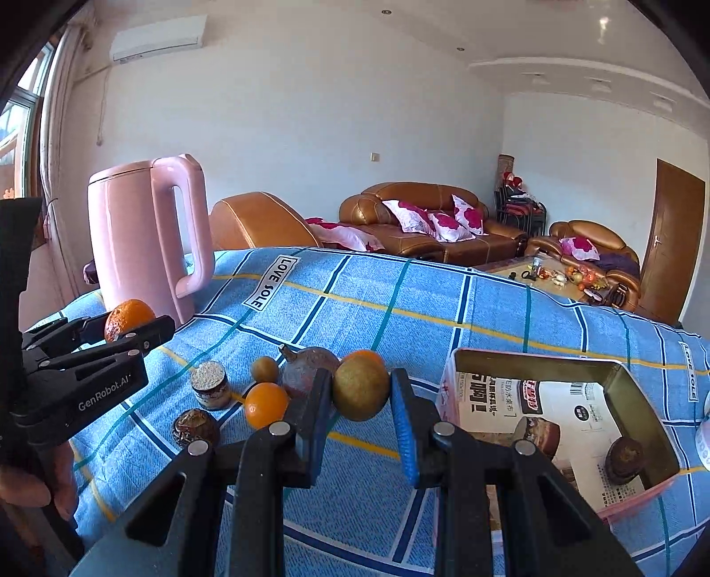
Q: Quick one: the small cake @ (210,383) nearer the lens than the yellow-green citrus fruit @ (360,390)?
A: nope
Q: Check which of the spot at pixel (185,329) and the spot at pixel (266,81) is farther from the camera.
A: spot at pixel (266,81)
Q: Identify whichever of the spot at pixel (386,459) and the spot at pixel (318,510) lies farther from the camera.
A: spot at pixel (386,459)
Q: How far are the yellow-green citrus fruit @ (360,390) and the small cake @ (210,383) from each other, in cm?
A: 13.8
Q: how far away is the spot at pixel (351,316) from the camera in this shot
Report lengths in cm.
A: 29.4
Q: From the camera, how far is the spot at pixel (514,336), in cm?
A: 25.3
